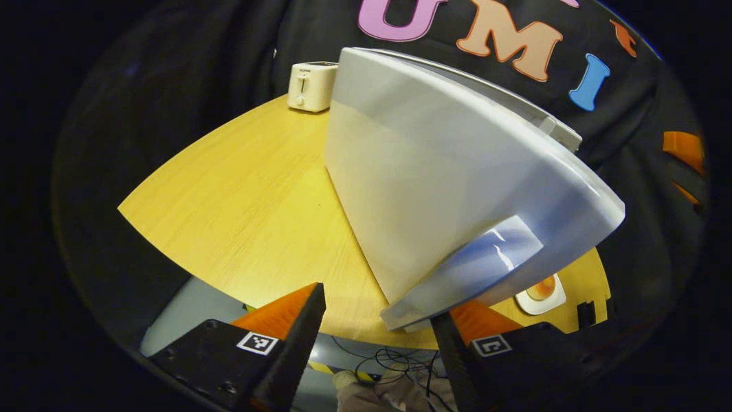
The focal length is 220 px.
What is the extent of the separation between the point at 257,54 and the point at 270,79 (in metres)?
0.152

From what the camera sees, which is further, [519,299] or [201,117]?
[201,117]

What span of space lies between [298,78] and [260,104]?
397 millimetres

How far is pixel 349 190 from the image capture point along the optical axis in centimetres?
26.5

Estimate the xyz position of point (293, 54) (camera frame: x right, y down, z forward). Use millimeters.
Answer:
(-295, -653, 619)

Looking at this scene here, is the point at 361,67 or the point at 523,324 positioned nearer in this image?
the point at 361,67

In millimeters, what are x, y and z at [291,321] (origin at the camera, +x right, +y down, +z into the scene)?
(-40, 69, 95)

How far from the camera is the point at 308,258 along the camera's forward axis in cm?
25.4

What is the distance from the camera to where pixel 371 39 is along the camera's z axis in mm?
548

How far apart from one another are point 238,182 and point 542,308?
1.814 ft

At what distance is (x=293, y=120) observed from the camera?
1.722 feet

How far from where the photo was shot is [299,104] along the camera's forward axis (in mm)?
531

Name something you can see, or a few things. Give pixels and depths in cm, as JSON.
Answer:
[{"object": "white toaster", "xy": [310, 87], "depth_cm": 49.5}]

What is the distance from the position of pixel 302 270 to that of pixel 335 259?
0.043 meters

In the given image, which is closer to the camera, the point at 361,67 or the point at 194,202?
the point at 361,67

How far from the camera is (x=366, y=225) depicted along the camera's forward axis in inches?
9.11

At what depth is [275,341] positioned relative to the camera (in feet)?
0.234

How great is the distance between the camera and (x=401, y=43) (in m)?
0.532
